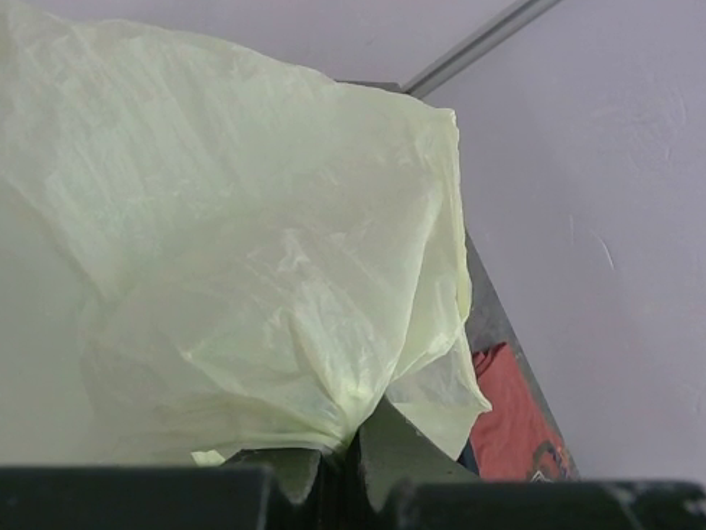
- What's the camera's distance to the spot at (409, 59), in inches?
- 33.1 inches
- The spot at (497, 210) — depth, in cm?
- 90.5 centimetres
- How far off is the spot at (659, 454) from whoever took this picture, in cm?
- 83.6 centimetres
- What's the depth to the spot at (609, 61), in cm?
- 77.0 centimetres
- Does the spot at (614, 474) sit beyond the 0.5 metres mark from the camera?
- yes
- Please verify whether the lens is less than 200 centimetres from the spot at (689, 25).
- yes
